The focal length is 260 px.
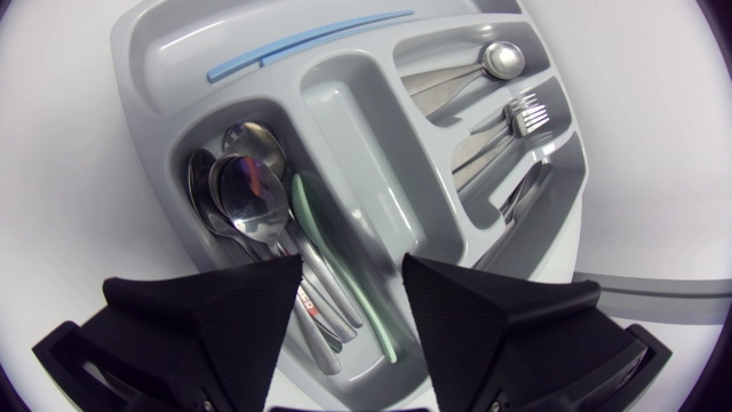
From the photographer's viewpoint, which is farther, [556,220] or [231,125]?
[556,220]

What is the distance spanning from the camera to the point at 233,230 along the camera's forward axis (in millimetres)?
108

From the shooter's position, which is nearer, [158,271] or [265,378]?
[265,378]

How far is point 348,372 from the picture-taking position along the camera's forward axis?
140 mm

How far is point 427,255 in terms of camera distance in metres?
0.149

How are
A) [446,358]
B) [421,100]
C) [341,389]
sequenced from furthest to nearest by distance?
1. [421,100]
2. [341,389]
3. [446,358]

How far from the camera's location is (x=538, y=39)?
0.195 meters

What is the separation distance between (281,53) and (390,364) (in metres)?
0.212

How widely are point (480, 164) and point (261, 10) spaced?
204 mm

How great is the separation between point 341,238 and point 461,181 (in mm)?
113

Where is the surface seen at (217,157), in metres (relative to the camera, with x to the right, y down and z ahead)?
(-0.066, -0.017, 0.111)

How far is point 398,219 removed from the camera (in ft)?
0.502

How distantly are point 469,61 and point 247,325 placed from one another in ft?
0.857

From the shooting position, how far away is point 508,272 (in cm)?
17.1

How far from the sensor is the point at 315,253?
12.9cm

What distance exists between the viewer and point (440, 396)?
0.072 meters

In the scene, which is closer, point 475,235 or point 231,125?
point 231,125

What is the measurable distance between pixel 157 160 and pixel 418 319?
129mm

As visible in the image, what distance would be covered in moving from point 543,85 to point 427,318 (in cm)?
27.8

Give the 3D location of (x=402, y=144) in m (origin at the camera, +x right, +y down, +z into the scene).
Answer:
(0.025, -0.025, 0.134)

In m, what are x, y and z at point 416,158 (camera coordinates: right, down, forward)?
(0.032, -0.018, 0.131)

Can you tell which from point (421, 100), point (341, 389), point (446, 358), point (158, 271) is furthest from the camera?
point (421, 100)

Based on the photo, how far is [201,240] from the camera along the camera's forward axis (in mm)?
92
